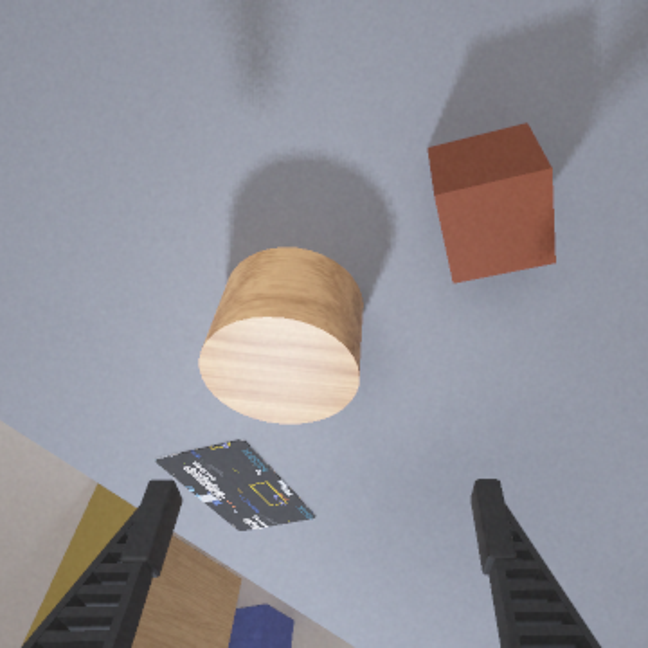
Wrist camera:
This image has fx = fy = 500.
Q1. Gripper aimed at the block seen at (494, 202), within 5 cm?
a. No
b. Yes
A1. a. No

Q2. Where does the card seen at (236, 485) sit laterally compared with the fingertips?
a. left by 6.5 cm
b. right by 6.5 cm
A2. a. left by 6.5 cm

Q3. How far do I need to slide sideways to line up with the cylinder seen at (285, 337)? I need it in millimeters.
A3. left by 14 mm

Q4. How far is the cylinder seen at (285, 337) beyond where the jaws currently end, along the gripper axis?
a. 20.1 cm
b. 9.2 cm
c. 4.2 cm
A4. c. 4.2 cm

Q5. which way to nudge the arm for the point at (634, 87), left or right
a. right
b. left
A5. a. right

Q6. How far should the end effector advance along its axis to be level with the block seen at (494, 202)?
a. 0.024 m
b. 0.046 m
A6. b. 0.046 m

